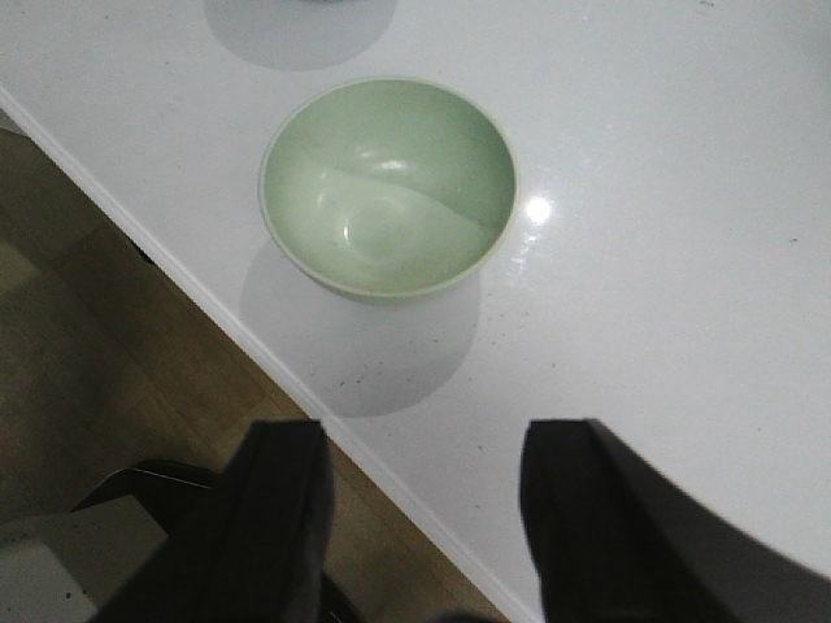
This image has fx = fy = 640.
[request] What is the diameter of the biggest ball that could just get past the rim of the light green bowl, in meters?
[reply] about 0.121m
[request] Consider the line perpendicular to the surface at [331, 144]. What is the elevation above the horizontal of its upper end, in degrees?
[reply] about 27°
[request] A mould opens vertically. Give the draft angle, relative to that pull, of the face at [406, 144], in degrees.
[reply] about 35°
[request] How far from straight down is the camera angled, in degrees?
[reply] about 22°
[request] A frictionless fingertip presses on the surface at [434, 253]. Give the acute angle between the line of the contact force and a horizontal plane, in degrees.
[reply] about 72°
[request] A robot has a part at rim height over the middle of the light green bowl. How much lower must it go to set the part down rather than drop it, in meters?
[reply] about 0.050m
